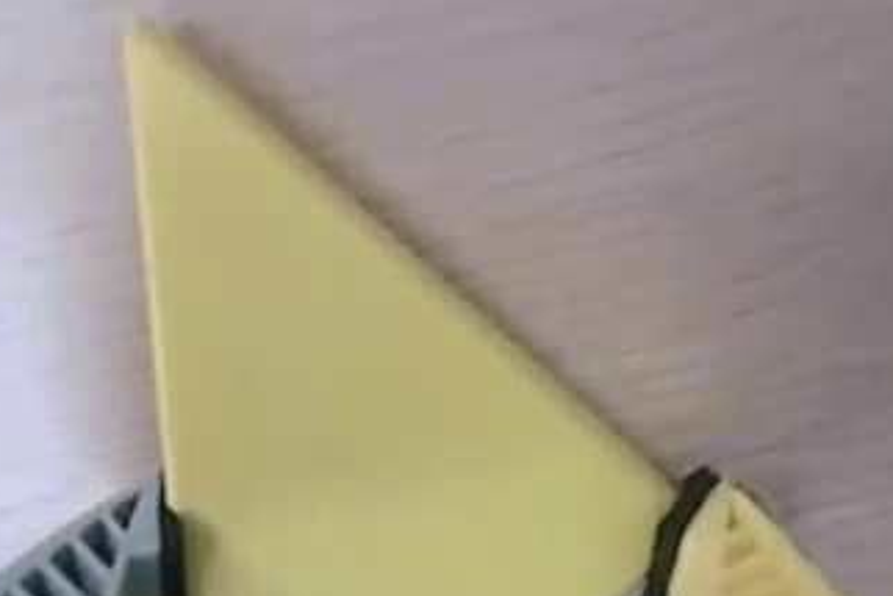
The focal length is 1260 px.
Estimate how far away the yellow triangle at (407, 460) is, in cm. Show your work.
True span ~ 4.3 cm
Endpoints: (171, 484), (621, 440)
Span in the image = sqrt((621 - 171)**2 + (484 - 440)**2) = 452 px
Distance = focal length * true span / span in the image = 1260 * 4.3 / 452 = 12.0 cm
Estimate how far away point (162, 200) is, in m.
0.110
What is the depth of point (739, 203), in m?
0.112
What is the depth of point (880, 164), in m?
0.110
